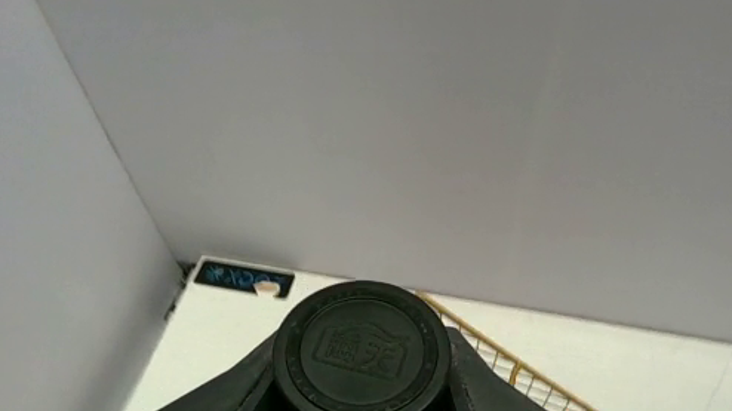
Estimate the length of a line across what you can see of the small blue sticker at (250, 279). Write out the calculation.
True span ~ 10.8 cm
Edges: (199, 271), (291, 286)
Span in the image = sqrt((291 - 199)**2 + (286 - 271)**2) = 93 px
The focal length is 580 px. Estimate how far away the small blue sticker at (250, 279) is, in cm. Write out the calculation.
Distance = focal length * true span / span in the image = 580 * 10.8 / 93 = 67.4 cm
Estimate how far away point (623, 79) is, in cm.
38.1
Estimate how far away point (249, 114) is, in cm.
47.9
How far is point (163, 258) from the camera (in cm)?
66.3
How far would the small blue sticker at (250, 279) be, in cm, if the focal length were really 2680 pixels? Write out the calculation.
Distance = focal length * true span / span in the image = 2680 * 10.8 / 93 = 311.2 cm
